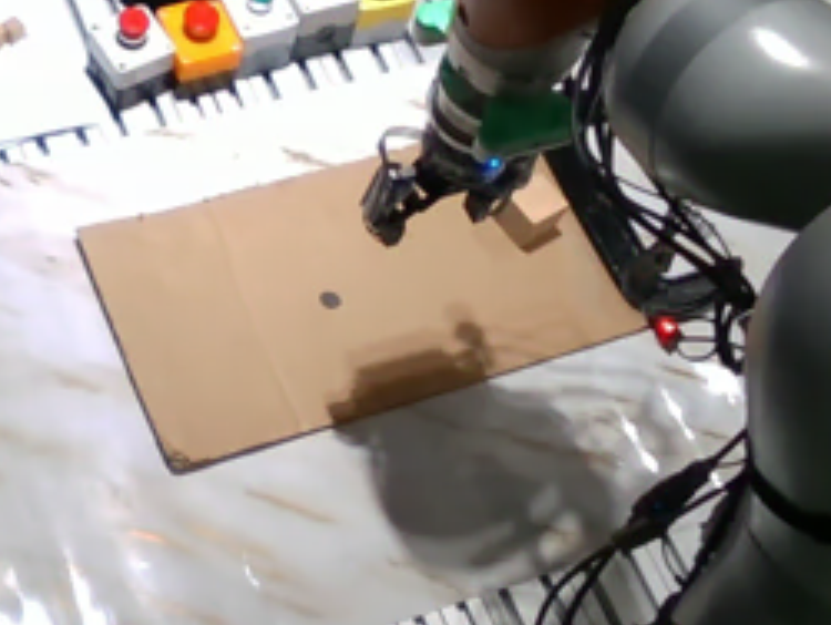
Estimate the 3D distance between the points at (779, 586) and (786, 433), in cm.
14.0
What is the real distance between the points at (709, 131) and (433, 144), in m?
0.388
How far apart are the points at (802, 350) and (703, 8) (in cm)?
23.4
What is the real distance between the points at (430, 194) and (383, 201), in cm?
4.2
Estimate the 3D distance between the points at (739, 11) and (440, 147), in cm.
37.8
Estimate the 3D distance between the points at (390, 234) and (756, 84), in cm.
50.4
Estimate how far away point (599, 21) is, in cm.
101.8
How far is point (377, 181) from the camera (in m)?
1.252
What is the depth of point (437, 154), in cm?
121.1
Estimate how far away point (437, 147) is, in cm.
120.8
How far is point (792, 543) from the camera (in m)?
0.844
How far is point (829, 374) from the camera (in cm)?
72.0
